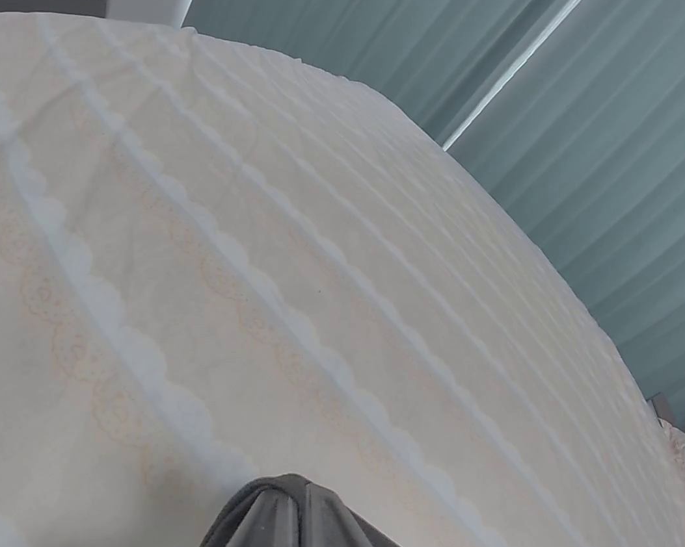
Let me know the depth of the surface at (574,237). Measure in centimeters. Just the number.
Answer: 116.2
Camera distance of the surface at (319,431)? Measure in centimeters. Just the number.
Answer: 13.8
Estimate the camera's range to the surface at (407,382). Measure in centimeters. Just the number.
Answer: 19.5
